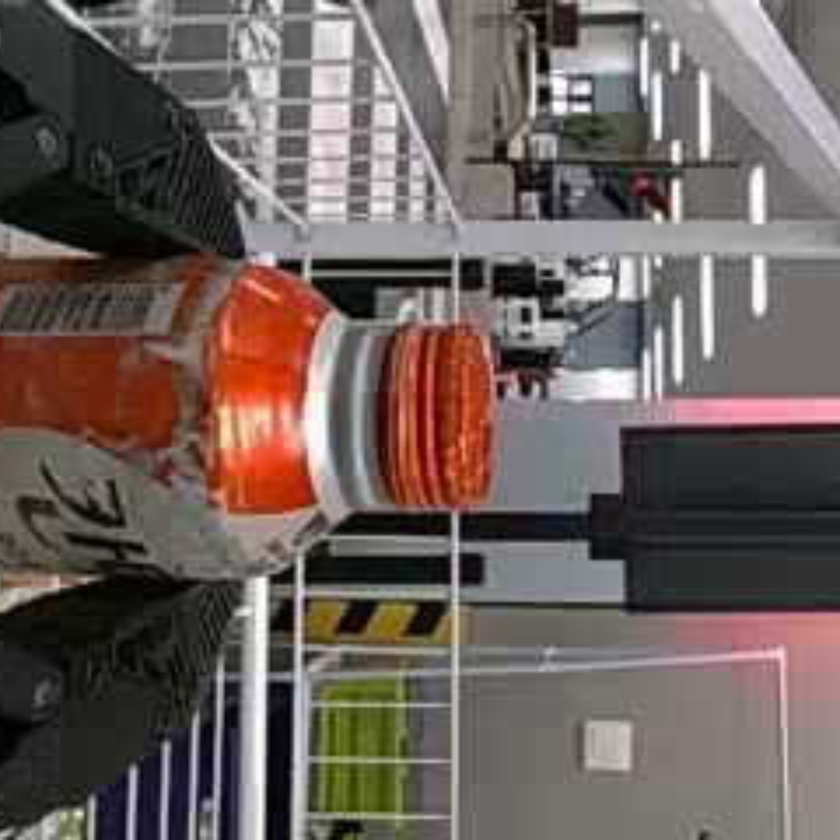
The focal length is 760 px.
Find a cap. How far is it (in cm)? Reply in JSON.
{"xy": [435, 442], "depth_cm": 13.8}
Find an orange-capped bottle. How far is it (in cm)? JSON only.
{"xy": [152, 418], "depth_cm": 12.5}
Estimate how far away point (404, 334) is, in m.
0.14
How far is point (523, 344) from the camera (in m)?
8.61
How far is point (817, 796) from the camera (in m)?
1.92
